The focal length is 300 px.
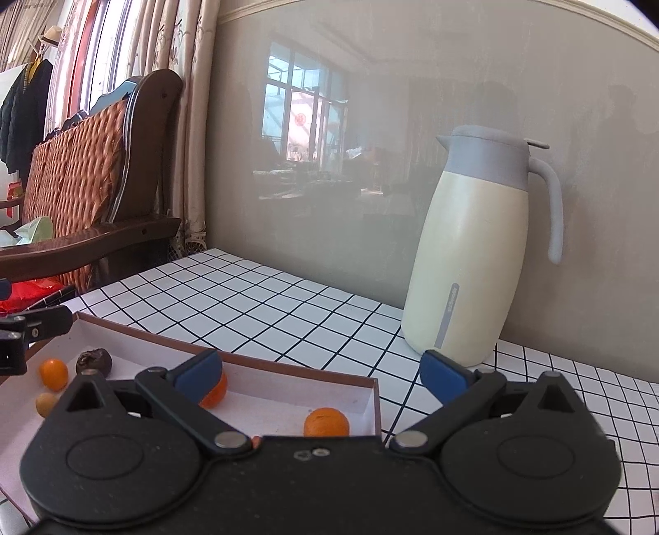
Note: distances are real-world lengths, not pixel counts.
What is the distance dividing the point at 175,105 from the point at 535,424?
0.74m

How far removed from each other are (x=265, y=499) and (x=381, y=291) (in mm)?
479

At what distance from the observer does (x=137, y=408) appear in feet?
0.24

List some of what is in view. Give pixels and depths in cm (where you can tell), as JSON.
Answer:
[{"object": "small oval orange kumquat", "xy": [54, 374]}, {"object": "black-gridded white tabletop", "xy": [288, 305], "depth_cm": 44.4}, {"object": "dark wrinkled brown fruit", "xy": [94, 362], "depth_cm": 23.4}, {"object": "pale yellow fruit", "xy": [45, 403]}, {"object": "round orange citrus", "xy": [326, 422], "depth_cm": 20.6}, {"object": "grey lid", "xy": [488, 136], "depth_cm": 25.3}]

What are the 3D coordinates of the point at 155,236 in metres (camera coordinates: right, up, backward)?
(-0.339, 0.091, -0.563)

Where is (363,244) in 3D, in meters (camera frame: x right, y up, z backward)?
(0.068, 0.060, -0.503)

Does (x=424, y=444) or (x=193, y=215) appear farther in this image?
(x=193, y=215)

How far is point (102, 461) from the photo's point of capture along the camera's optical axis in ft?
0.13

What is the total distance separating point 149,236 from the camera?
54.7 centimetres

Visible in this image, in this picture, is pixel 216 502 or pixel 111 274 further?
pixel 111 274

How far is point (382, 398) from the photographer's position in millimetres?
286

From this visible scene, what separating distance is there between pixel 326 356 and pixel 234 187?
42.9 centimetres

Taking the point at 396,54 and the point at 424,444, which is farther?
the point at 396,54

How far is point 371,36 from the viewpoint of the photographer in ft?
1.25

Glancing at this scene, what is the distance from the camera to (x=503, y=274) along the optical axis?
290 mm

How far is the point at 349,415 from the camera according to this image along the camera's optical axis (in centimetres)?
25.3

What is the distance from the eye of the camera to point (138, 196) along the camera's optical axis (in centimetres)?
54.4

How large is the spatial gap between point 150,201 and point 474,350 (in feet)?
2.14
